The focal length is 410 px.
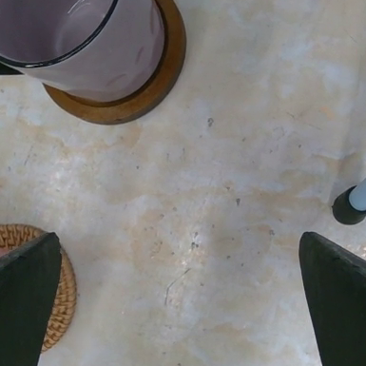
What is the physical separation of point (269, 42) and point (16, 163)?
0.203 meters

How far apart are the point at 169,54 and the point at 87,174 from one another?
0.102 metres

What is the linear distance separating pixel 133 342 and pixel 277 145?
167mm

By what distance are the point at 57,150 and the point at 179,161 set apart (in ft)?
0.306

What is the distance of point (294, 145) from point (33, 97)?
194 mm

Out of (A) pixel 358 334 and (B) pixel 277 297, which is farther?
(B) pixel 277 297

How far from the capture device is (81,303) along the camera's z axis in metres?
0.295

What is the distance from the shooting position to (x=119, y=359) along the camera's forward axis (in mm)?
286

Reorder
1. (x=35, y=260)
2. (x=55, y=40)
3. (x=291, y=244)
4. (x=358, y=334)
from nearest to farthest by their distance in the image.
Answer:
(x=358, y=334), (x=35, y=260), (x=291, y=244), (x=55, y=40)

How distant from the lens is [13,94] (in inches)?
12.43

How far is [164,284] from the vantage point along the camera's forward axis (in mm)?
281

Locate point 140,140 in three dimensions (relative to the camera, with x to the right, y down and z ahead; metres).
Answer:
(-0.030, -0.030, 0.289)

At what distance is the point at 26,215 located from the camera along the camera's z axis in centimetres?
30.9

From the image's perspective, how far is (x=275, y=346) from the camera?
26.1 centimetres

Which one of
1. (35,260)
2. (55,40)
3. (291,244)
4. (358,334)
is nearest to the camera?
(358,334)

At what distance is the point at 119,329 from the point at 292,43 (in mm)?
226

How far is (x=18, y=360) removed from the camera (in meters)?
0.110

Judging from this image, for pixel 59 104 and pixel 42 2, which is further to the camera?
pixel 59 104

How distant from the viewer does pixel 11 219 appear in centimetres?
31.2

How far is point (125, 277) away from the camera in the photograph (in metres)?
0.288

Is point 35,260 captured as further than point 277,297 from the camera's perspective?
No

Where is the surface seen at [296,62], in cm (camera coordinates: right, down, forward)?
(7.4, -7.8, 26.5)

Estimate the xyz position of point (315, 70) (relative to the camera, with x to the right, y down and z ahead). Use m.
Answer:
(0.085, -0.072, 0.263)
